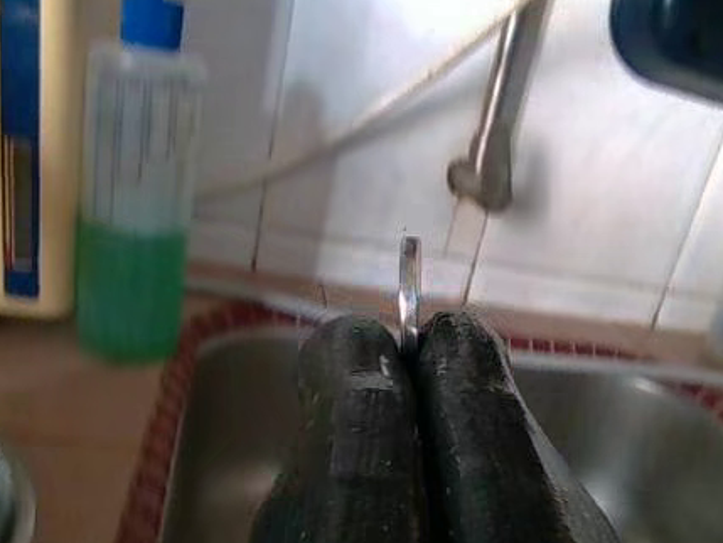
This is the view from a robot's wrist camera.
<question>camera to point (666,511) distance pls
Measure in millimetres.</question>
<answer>508 millimetres</answer>
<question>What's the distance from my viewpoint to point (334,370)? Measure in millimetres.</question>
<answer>83 millimetres</answer>
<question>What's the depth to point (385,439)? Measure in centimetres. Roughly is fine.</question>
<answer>7 centimetres</answer>
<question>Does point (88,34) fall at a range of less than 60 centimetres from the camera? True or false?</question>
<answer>True</answer>
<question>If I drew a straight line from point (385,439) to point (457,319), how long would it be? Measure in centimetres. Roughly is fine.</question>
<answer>3 centimetres</answer>
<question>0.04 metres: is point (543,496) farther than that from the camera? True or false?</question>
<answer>True</answer>
